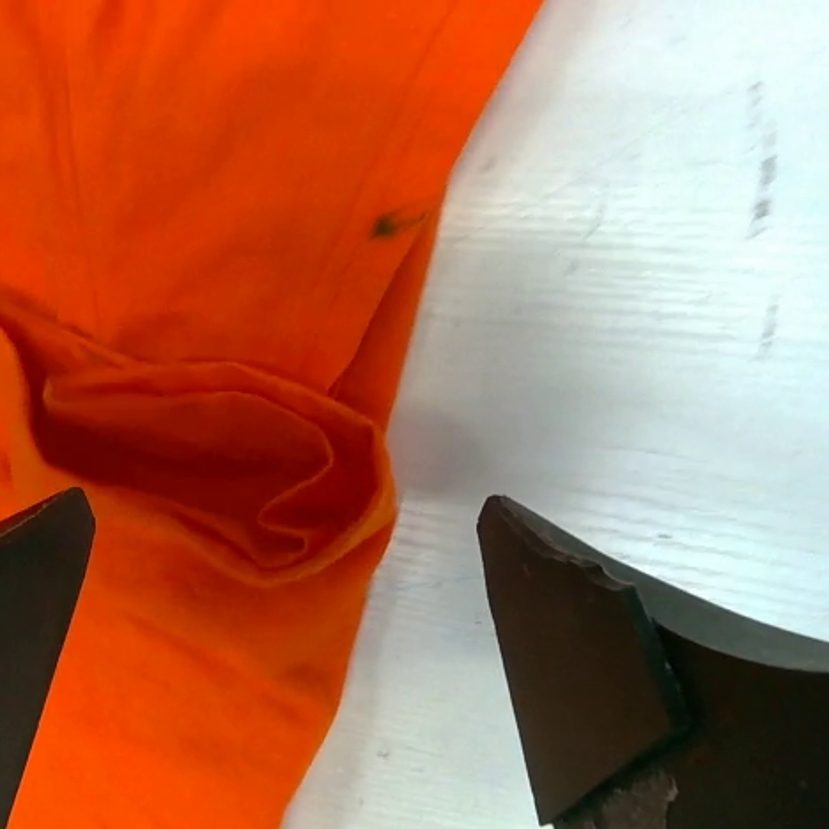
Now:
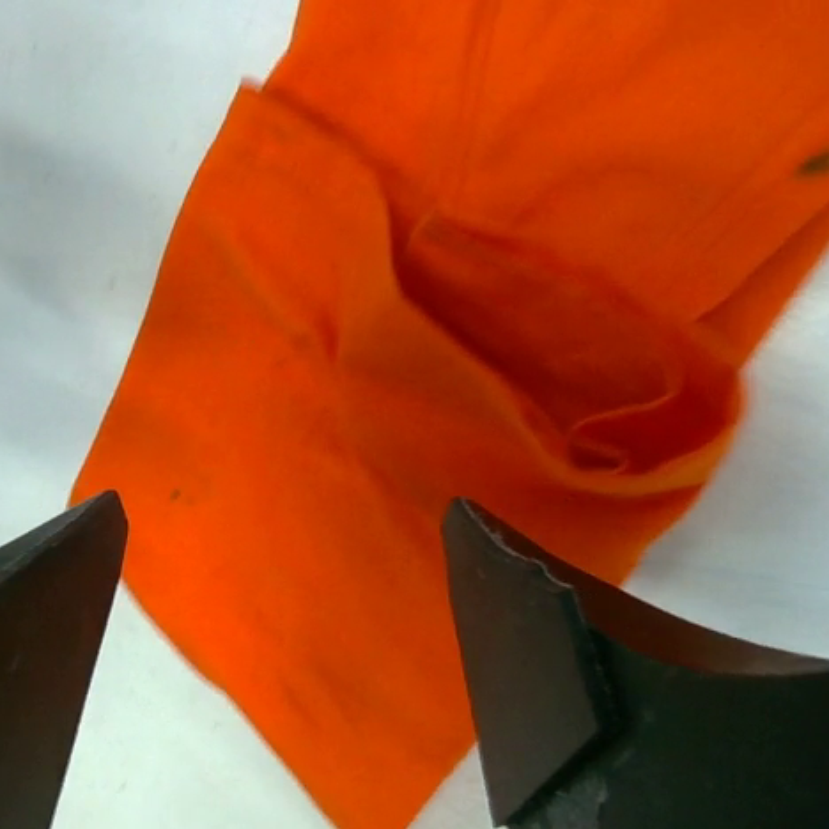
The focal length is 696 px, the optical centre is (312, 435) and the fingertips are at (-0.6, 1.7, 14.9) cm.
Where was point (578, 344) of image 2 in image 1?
[240, 433]
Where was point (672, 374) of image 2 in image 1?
[329, 441]
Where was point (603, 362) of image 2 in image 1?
[273, 440]
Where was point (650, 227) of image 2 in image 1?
[273, 305]
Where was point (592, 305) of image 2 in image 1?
[243, 392]
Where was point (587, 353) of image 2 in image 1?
[251, 439]
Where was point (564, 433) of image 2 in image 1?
[249, 527]
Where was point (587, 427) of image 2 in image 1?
[268, 514]
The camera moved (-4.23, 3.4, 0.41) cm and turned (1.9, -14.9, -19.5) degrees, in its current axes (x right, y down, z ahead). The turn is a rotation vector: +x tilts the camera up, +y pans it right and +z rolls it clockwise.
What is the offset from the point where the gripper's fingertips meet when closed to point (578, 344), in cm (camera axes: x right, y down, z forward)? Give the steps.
In image 1: (240, 433)
Lens distortion: small
Corrected for the turn = (240, 433) rotated by (-1.9, 14.9, 19.5) degrees = (420, 463)
Disparity in x = 420 - 578 = -158 px
Pixels from centre = 420 - 312 = 108 px
Depth = (focal length × move right - pixels from centre × move ahead) / disparity = (696 × (-4.23) - 108 × 0.41) / (-158) = (-2944.08 - 44.28) / (-158) = -2988.36 / (-158) = 18.9 cm
Right of the camera = (x - centre x) × depth / focal length = (578 - 312) × 18.9 / 696 = 7.2 cm
Down from the camera = (y - centre y) × depth / focal length = (344 - 435) × 18.9 / 696 = -2.5 cm
Offset = (right, down, depth) - fingertips = (7.2, -2.5, 18.9) - (-0.6, 1.7, 14.9) = (7.8, -4.2, 4.0) cm
If I closed now, would that point be between the fingertips? no
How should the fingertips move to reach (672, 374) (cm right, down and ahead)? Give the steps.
In image 1: (329, 441)
Lens distortion: small
Corrected for the turn = (329, 441) rotated by (-1.9, 14.9, 19.5) degrees = (505, 502)
Disparity in x = 505 - 672 = -167 px
Pixels from centre = 505 - 312 = 193 px
Depth = (focal length × move right - pixels from centre × move ahead) / disparity = (696 × (-4.23) - 193 × 0.41) / (-167) = (-2944.08 - 79.13) / (-167) = -3023.21 / (-167) = 18.1 cm
Right of the camera = (x - centre x) × depth / focal length = (672 - 312) × 18.1 / 696 = 9.4 cm
Down from the camera = (y - centre y) × depth / focal length = (374 - 435) × 18.1 / 696 = -1.6 cm
Offset = (right, down, depth) - fingertips = (9.4, -1.6, 18.1) - (-0.6, 1.7, 14.9) = (10.0, -3.3, 3.2) cm
If I closed now, would that point be between the fingertips? no
